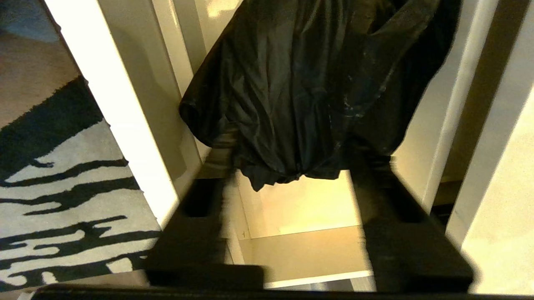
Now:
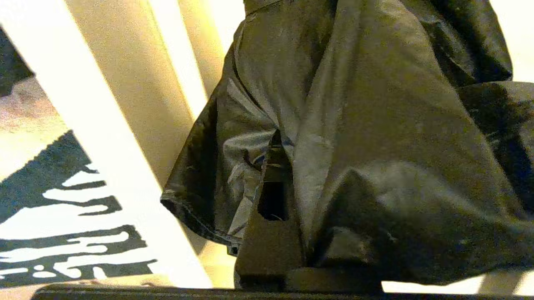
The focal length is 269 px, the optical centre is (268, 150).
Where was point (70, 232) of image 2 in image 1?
[14, 234]
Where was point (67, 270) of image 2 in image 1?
[10, 277]
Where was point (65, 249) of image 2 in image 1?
[8, 254]
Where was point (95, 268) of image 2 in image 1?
[44, 273]
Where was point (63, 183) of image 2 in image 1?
[6, 179]
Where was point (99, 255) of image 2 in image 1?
[49, 258]
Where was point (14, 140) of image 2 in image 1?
out of view
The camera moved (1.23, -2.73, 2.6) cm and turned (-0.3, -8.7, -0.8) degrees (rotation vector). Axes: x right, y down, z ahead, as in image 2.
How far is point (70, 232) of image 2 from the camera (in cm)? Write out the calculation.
Match in image 1: (14, 234)
Lens distortion: small
Corrected for the turn = (14, 234) rotated by (0.3, 8.7, 0.8) degrees = (81, 220)
Disparity in y = 220 - 232 = -12 px
Pixels from centre = 220 - 150 = 70 px
Depth = (focal length · move down - pixels from centre · move ahead) / disparity = (269 · (-2.73) - 70 · 2.6) / (-12) = (-734.37 - 182) / (-12) = -916.37 / (-12) = 76.4 cm
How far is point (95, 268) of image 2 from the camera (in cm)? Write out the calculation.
Match in image 1: (44, 273)
Lens distortion: small
Corrected for the turn = (44, 273) rotated by (0.3, 8.7, 0.8) degrees = (105, 256)
Disparity in y = 256 - 268 = -12 px
Pixels from centre = 256 - 150 = 106 px
Depth = (focal length · move down - pixels from centre · move ahead) / disparity = (269 · (-2.73) - 106 · 2.6) / (-12) = (-734.37 - 275.6) / (-12) = -1009.97 / (-12) = 84.2 cm
